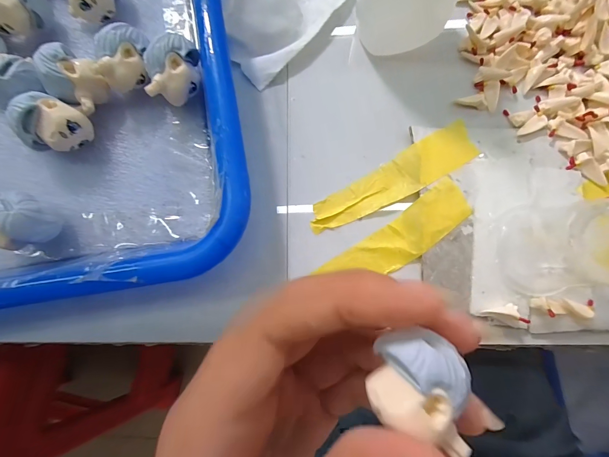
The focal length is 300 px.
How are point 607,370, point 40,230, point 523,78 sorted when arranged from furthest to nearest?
1. point 607,370
2. point 523,78
3. point 40,230

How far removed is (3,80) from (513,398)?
39.6 cm

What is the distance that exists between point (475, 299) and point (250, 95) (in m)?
0.143

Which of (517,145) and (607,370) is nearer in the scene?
(517,145)

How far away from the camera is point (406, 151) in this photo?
14.2 cm

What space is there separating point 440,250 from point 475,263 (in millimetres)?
15

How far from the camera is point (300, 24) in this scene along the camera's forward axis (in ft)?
0.515

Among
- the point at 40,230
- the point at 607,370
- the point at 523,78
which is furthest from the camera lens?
the point at 607,370

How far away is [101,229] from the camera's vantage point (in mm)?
136

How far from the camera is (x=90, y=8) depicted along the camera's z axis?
14.3 centimetres

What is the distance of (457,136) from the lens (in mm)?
142

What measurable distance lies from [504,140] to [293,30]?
118 mm

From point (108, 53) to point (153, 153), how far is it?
0.043m

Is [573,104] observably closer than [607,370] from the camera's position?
Yes

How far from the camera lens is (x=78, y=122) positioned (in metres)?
0.130

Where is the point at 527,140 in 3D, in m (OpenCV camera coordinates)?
(0.104, -0.041, 0.140)

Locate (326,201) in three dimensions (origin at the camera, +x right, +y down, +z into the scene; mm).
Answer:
(11, -13, 144)

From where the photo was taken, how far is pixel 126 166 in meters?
0.141

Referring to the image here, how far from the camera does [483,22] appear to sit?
148mm

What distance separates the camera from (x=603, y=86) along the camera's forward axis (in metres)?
0.139

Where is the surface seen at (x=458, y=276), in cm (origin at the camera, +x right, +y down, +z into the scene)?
(6.7, 2.1, 13.1)

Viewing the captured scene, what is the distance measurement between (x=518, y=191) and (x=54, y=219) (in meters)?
0.201

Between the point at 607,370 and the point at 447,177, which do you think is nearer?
the point at 447,177
